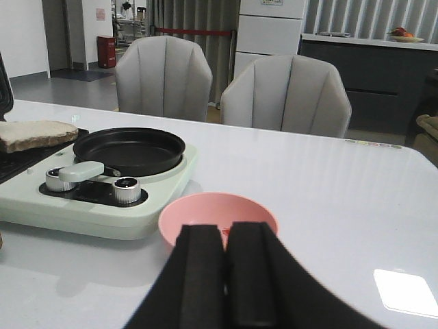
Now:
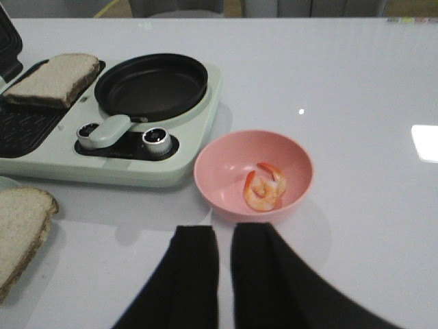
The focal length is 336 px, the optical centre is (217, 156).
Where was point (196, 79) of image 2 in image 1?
[172, 152]
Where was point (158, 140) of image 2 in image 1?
[128, 186]
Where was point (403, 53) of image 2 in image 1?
[361, 166]
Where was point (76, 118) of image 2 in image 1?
[48, 165]
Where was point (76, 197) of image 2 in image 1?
[23, 243]
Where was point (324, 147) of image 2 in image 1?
[291, 226]
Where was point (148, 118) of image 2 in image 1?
[121, 172]
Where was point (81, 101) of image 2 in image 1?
[56, 155]
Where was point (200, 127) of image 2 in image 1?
[172, 186]
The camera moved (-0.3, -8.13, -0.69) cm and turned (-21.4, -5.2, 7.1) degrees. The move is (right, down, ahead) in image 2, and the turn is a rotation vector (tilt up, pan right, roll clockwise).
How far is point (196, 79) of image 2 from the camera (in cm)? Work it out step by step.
Match in image 1: (172, 152)
Lens distortion: small
Corrected for the turn = (172, 152) rotated by (21.4, 5.2, -7.1) degrees = (192, 25)
Shift in y = 25 - 79 = -54 px
Pixels from centre = 25 - 156 = -131 px
Depth = (focal length * move down - pixels from centre * move ahead) / shift = (336 * (-8.13) - (-131) * (-0.69)) / (-54) = (-2731.68 - 90.39) / (-54) = -2822.07 / (-54) = 52.3 cm
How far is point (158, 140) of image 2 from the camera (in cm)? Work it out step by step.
Match in image 1: (128, 186)
Lens distortion: small
Corrected for the turn = (128, 186) rotated by (21.4, 5.2, -7.1) degrees = (154, 68)
Shift in y = 68 - 140 = -72 px
Pixels from centre = 68 - 156 = -88 px
Depth = (focal length * move down - pixels from centre * move ahead) / shift = (336 * (-8.13) - (-88) * (-0.69)) / (-72) = (-2731.68 - 60.72) / (-72) = -2792.4 / (-72) = 38.8 cm
